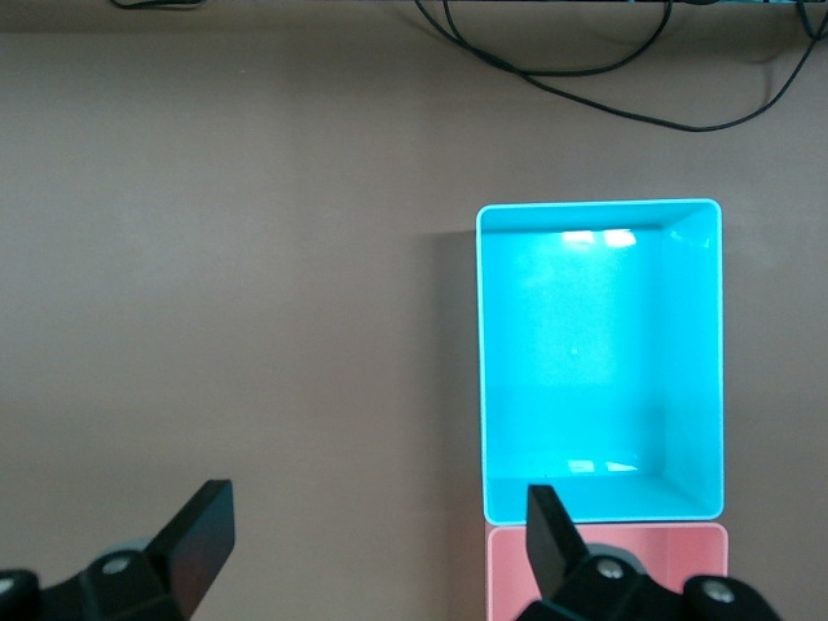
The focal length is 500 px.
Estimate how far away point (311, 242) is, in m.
0.593
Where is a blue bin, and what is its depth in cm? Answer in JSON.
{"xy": [599, 294], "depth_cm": 59.0}
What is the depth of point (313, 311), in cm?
59.5
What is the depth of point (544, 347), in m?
0.593
